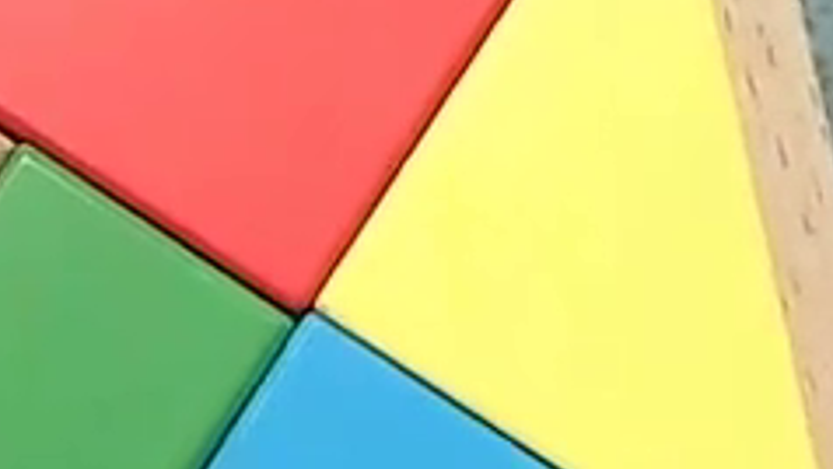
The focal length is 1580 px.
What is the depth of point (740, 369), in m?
0.17
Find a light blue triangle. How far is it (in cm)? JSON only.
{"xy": [337, 456], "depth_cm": 16.7}
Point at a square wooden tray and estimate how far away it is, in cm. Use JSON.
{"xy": [799, 201], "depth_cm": 16.9}
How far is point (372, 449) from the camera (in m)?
0.17
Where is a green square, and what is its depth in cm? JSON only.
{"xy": [64, 365], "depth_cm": 16.8}
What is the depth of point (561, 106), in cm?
16.9
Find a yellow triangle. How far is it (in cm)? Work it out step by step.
Pixel: (621, 232)
Edges: (333, 317), (760, 221)
Apparent size = sqrt((760 - 333)^2 + (317 - 221)^2) = 438 px
Actual size ≈ 4.7 cm
Distance = focal length * actual size / apparent size = 1580 * 4.7 / 438 = 17.0 cm
